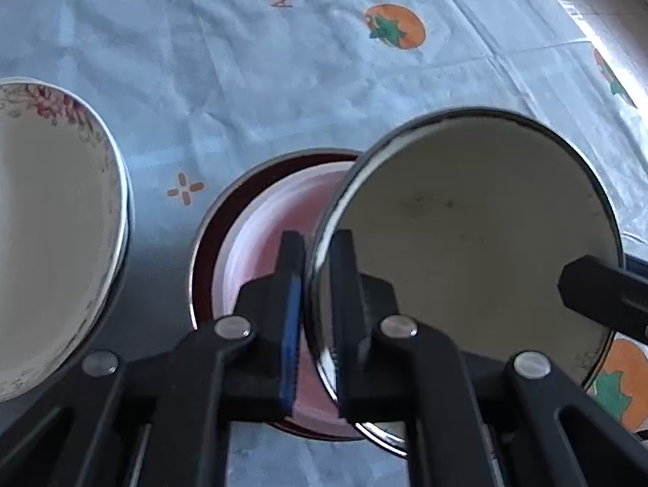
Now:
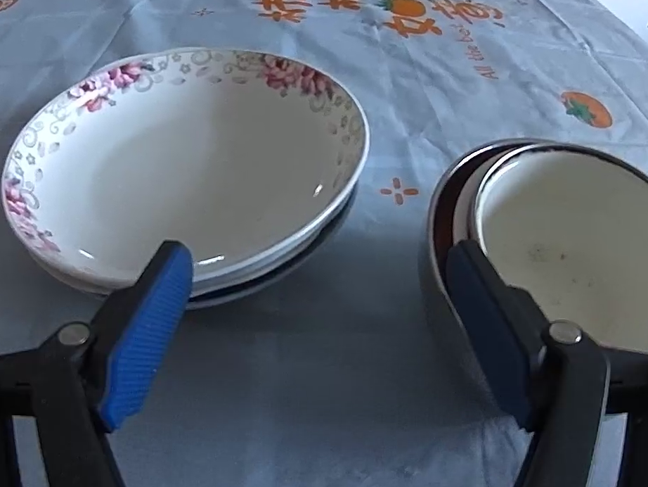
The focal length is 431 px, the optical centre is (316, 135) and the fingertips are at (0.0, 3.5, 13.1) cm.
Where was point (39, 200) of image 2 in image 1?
out of view
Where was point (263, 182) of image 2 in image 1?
[59, 225]
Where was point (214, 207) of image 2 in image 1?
[30, 266]
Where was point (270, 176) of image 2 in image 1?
[63, 216]
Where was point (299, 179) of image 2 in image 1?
[84, 225]
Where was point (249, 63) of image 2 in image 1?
[17, 95]
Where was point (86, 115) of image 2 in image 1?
out of view
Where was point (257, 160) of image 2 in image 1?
[49, 200]
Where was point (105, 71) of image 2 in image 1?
out of view
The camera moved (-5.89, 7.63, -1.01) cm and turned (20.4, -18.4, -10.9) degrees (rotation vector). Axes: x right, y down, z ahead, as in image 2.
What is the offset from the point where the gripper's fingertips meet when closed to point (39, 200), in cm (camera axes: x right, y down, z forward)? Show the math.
In image 1: out of view, so can't triangulate
Depth by eye: about 16.8 cm
Right of the camera: about -12.8 cm
Down from the camera: about 3.0 cm
From the fingertips = (right, down, depth) - fingertips = (-12.8, 3.0, 16.8) - (0.0, 3.5, 13.1) = (-12.8, -0.5, 3.7) cm
Is that point where the fingertips would close? no
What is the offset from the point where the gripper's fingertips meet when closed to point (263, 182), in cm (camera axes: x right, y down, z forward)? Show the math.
In image 1: (59, 225)
Lens distortion: significant, but it mostly cancels in the depth
Corrected for the turn = (59, 225) rotated by (-20.4, 18.4, 10.9) degrees = (177, 340)
Shift in y = 340 - 182 = 158 px
Pixels from centre = 340 - 135 = 205 px
Depth = (focal length * move down - pixels from centre * move ahead) / shift = (431 * 7.63 - 205 * (-1.01)) / 158 = (3288.53 - (-207.05)) / 158 = 3495.58 / 158 = 22.1 cm
Right of the camera = (x - centre x) * depth / focal length = (263 - 316) * 22.1 / 431 = -2.7 cm
Down from the camera = (y - centre y) * depth / focal length = (182 - 135) * 22.1 / 431 = 2.4 cm
From the fingertips = (right, down, depth) - fingertips = (-2.7, 2.4, 22.1) - (0.0, 3.5, 13.1) = (-2.7, -1.1, 9.0) cm
Is that point where the fingertips would close? no
